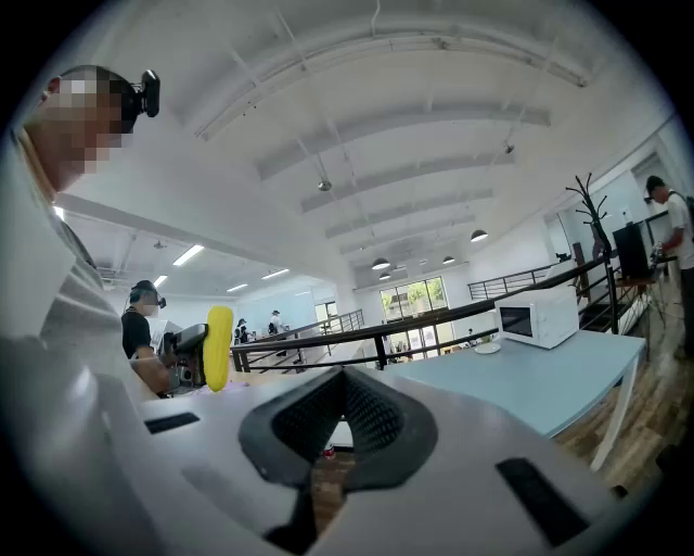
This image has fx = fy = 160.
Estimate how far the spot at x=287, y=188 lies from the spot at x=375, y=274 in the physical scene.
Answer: My estimate is 5.21 m.
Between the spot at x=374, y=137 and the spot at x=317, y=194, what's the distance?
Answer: Just about 1.71 m.
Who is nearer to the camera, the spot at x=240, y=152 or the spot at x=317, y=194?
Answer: Closer: the spot at x=240, y=152
